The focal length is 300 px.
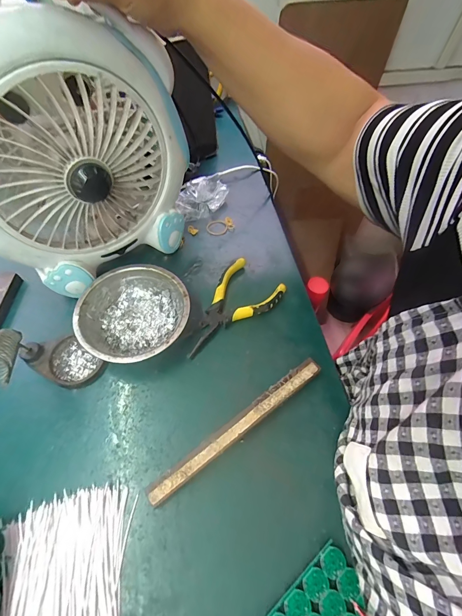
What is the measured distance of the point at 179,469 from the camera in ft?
0.94

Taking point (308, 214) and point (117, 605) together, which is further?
point (308, 214)

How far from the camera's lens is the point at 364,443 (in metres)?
0.24

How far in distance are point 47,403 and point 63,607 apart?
0.17 metres

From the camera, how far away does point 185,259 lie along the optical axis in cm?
43.9

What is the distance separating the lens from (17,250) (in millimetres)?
316

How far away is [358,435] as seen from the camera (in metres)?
0.25

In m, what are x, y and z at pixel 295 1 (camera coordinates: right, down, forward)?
(0.105, -0.498, 0.488)

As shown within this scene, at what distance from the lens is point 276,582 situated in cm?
25.5

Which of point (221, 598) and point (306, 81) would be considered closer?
point (221, 598)

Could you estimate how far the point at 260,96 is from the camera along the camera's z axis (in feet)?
0.95

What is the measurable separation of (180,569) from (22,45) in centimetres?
43.2

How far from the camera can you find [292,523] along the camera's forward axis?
277 mm

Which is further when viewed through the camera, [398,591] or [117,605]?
[117,605]

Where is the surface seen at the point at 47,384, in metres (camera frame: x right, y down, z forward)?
(-0.205, 0.086, 0.337)

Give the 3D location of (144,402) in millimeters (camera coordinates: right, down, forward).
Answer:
(-96, 104, 333)

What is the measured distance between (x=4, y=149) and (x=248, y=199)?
0.33 m

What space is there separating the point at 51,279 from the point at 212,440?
0.26m

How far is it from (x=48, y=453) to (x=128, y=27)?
1.327 feet

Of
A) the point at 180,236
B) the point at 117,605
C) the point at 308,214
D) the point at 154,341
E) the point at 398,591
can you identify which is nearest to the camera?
the point at 398,591

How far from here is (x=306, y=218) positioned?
86.9cm

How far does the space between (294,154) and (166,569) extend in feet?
1.38

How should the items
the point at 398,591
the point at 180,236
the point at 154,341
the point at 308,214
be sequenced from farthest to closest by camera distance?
the point at 308,214
the point at 180,236
the point at 154,341
the point at 398,591
